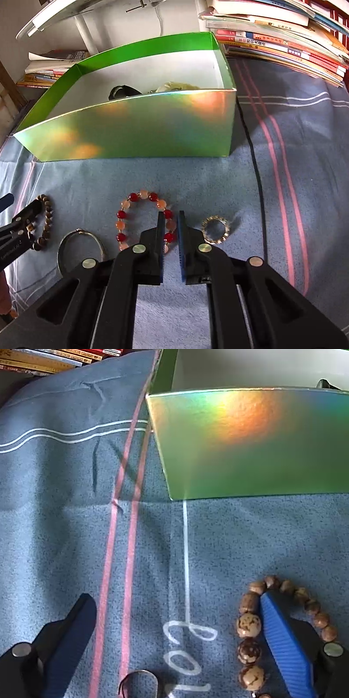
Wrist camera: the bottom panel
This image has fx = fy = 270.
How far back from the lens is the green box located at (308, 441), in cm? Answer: I'd estimate 12.0 centimeters.
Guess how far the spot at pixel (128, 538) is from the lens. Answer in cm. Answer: Around 15.5 centimeters.
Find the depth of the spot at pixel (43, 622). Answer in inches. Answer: Depth: 5.0 inches.
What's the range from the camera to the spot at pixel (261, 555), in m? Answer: I'd estimate 0.136 meters.
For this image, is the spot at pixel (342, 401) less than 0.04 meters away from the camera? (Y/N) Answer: N.
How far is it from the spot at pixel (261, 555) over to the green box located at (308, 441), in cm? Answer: They're about 6.4 centimeters apart.
